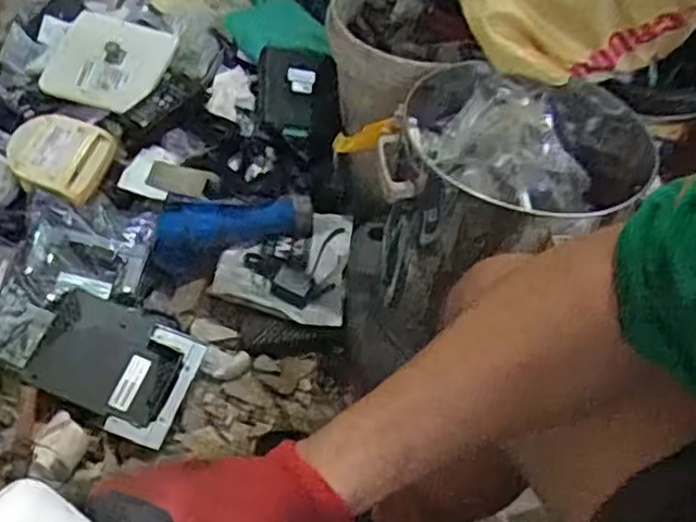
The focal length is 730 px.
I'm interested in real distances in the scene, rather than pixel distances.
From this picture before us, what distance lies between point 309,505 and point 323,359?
656 millimetres

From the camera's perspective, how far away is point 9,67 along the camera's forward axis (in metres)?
1.312

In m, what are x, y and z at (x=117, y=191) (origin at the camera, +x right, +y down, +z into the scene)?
(-0.342, -0.103, 1.082)

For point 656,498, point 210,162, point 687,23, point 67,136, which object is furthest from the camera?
point 210,162

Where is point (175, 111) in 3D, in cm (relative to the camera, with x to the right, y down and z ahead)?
(-26.9, -23.3, 113.6)

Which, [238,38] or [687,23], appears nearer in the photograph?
[687,23]

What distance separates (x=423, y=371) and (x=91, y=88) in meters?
0.921

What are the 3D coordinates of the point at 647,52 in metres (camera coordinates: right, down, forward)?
(0.393, -0.274, 0.972)

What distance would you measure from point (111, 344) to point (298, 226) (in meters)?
0.325

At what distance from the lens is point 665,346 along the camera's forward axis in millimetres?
381

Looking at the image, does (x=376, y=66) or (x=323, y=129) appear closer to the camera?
(x=376, y=66)

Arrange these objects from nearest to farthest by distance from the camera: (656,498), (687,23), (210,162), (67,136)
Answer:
1. (656,498)
2. (687,23)
3. (67,136)
4. (210,162)

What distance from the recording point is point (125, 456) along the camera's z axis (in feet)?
3.059

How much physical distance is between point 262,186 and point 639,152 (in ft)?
1.814

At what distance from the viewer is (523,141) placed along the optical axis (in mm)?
841

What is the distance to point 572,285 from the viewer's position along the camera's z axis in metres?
0.435

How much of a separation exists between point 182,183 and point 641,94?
67.7 cm

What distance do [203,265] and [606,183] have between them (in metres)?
0.580

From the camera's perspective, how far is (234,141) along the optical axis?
1.162 meters

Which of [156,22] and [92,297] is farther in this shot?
[156,22]

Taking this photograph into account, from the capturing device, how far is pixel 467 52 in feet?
3.200

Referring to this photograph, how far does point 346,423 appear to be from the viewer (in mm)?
414

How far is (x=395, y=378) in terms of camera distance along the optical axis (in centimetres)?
43.3
